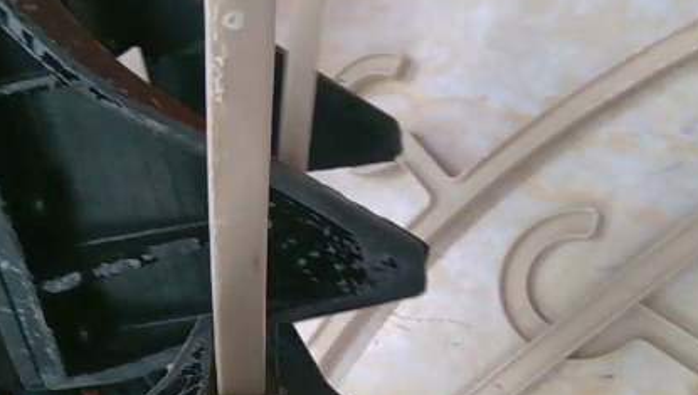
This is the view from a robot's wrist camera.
The real-world distance between the surface at <599, 170> and the surface at <227, 175> is approximately 34 cm.
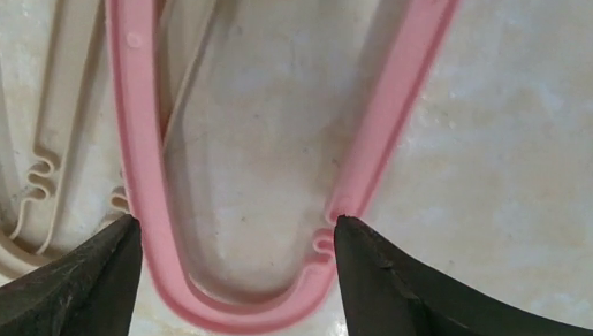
The real-world distance between the surface at <511, 6> and the surface at <583, 258> is approximately 11 cm.
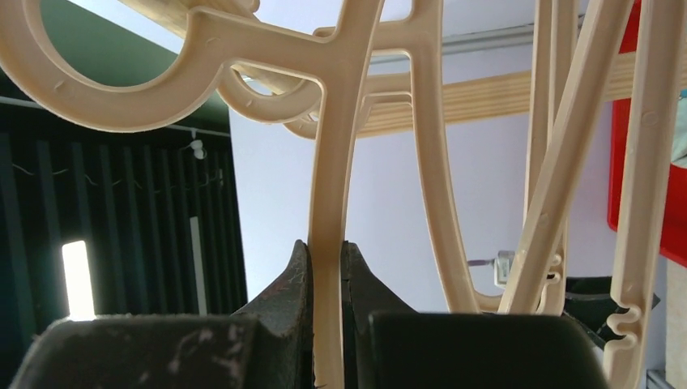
The real-world distance between the surface at <5, 149> and the surface at <256, 42> is approximately 173 cm.
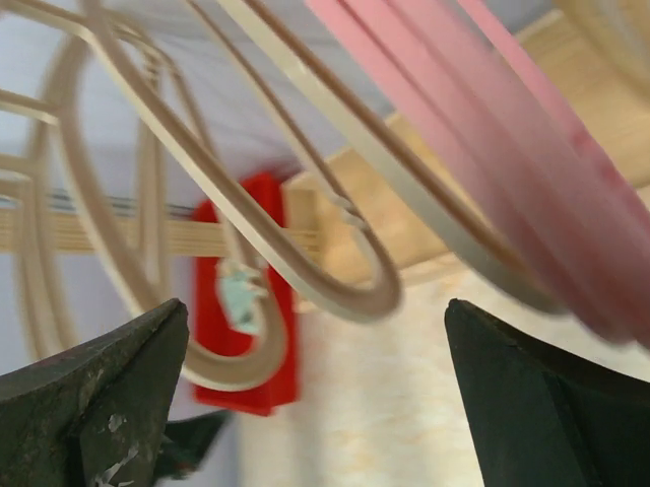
The real-world distance between the surface at <507, 346> and the surface at <58, 333> is approximately 33 cm.
